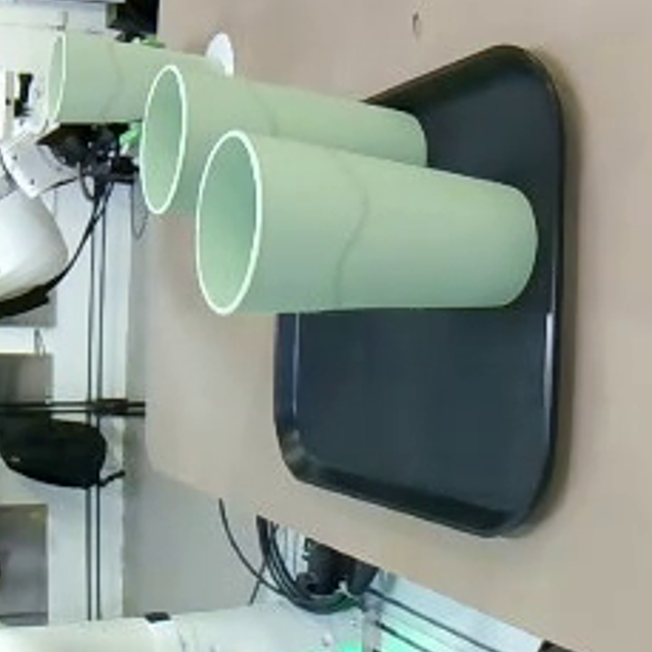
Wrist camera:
(1) What is the length of the pale mint-green plastic cup @ x=308, y=226 at its widest or tallest, whichever is longer?
Solution: 172 mm
(2) The pale mint-green plastic cup @ x=308, y=226 — how wide is it in reality?
Solution: 73 mm
(3) Between the pale mint-green plastic cup @ x=308, y=226 and the black tray @ x=417, y=411, what's the distance?
Solution: 208 mm
